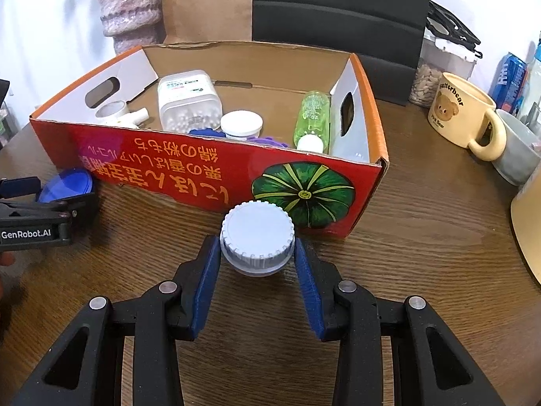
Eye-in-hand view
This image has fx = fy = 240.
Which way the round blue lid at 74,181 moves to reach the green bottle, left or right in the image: right.
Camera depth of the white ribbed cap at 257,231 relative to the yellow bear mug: closer.
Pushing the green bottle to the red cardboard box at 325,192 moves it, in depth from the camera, closer
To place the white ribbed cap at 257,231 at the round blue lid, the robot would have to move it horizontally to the left in the image.
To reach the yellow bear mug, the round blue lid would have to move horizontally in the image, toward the right.
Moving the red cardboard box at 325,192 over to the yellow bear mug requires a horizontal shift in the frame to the right.
